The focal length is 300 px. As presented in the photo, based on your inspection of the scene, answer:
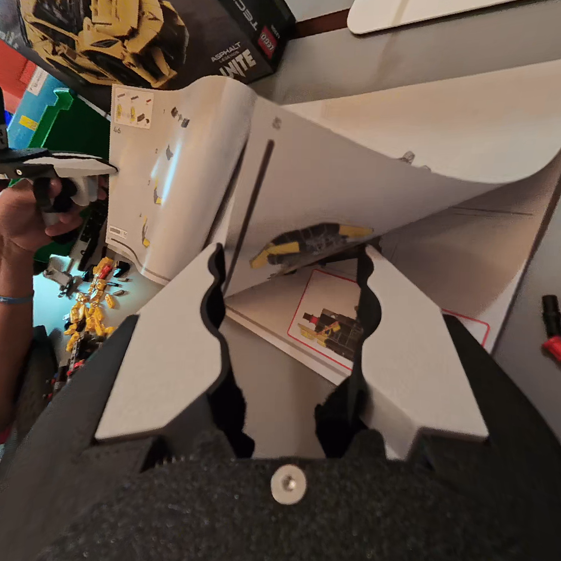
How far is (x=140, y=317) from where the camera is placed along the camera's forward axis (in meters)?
0.093

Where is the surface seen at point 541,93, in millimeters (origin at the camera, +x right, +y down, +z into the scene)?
(129, -92, 141)

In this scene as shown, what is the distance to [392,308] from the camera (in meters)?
0.091

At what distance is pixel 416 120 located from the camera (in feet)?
0.600

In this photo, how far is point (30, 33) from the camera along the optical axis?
0.393 m

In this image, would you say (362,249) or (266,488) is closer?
(266,488)

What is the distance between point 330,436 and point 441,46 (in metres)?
0.251

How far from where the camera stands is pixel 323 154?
93 millimetres

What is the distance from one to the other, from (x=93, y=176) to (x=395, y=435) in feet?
1.498

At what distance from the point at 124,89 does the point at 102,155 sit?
10.41 inches

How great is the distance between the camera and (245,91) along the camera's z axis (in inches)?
10.65

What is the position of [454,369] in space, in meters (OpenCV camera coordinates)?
(0.043, 0.022, 0.072)

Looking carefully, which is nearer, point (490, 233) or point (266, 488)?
point (266, 488)

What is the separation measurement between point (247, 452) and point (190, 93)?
1.058 ft

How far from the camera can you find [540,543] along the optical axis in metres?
0.045

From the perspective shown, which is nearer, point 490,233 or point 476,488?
point 476,488

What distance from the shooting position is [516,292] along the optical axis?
12.8cm
